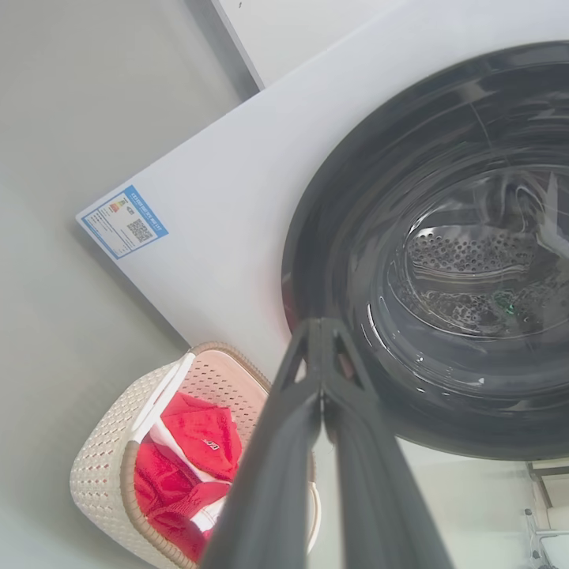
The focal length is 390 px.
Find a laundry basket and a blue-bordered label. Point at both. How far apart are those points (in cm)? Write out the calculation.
Laundry basket: at (223, 380), depth ≈ 51.6 cm
Blue-bordered label: at (122, 222), depth ≈ 47.4 cm
Offset in the image plane ≈ 23.3 cm
Depth offset = 51.6 − 47.4 = 4.2 cm
Straight-line distance = √(offset in the image plane² + depth offset²) = √(23.3² + 4.2²) = 23.7 cm
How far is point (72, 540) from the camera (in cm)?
41.6
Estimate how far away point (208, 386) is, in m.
0.53
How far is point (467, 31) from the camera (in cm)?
29.7
